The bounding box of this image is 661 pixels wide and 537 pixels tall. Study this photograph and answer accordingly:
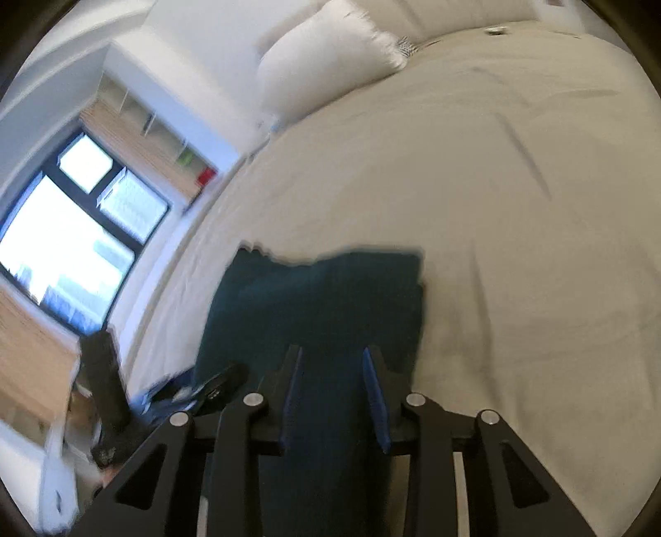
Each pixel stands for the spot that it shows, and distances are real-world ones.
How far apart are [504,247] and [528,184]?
80 mm

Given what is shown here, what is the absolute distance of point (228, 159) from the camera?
6.054 feet

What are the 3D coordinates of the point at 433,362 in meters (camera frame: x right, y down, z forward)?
(0.066, 0.048, 0.144)

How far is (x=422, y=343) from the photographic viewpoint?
156 millimetres

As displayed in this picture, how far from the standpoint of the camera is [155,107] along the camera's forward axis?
1.350 m

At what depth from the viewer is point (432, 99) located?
1.177 ft

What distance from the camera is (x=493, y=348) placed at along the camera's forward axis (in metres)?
0.122

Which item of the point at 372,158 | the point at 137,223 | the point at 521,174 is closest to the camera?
the point at 521,174

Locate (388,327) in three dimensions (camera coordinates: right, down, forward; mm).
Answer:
(40, 28, 163)

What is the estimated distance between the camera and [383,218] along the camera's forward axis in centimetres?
25.2

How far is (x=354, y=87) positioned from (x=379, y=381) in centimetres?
111.8

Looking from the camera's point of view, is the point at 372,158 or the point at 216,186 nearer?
the point at 372,158

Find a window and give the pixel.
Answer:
(70, 235)

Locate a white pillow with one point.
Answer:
(326, 57)

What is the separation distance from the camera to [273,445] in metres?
0.063

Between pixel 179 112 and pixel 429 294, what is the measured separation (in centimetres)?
229.5

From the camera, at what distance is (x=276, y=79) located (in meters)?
0.794

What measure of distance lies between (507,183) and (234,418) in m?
0.257

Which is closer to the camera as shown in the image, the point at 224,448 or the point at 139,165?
the point at 224,448
